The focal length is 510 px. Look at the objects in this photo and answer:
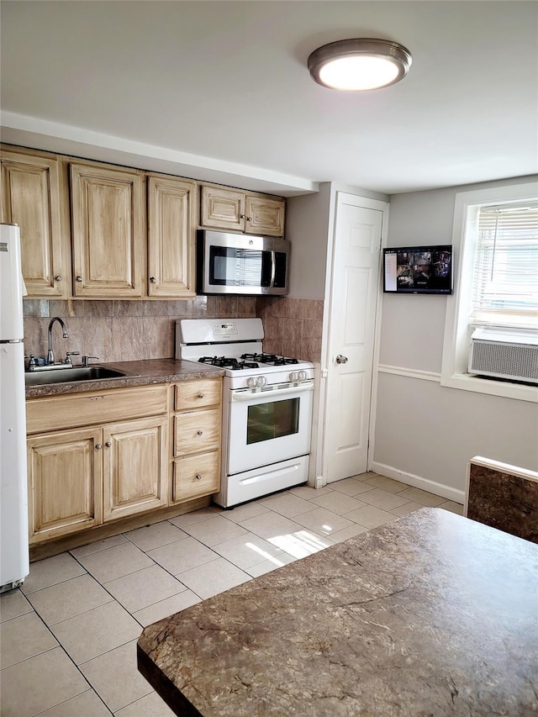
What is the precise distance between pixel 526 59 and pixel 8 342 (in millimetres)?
2315

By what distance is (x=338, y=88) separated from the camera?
6.20 ft

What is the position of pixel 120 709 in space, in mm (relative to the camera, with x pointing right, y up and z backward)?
(-528, -1251, -1832)

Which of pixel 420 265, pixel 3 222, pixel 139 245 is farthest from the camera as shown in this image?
pixel 420 265

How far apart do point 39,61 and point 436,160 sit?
2117mm

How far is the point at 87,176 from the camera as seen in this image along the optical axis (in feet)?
9.73

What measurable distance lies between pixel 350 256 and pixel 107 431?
7.18 ft

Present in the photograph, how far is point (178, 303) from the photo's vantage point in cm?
384

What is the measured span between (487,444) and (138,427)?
2.37 metres

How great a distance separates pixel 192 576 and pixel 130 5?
247 cm

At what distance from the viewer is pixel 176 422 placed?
10.6ft

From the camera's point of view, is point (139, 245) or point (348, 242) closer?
point (139, 245)

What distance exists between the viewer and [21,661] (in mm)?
2037

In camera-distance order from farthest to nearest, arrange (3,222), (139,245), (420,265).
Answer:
(420,265) → (139,245) → (3,222)

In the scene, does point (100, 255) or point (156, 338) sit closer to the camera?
point (100, 255)

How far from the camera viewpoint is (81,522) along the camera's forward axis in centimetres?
285

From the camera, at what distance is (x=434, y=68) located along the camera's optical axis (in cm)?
179

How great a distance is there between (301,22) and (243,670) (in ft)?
5.43

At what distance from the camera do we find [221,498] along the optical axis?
3521 mm

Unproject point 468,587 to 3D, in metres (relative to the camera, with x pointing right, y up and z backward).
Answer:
(0.46, -0.52, -1.17)

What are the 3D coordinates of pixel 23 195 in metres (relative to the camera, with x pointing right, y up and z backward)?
(-1.30, 0.86, -2.71)

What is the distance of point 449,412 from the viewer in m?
3.79
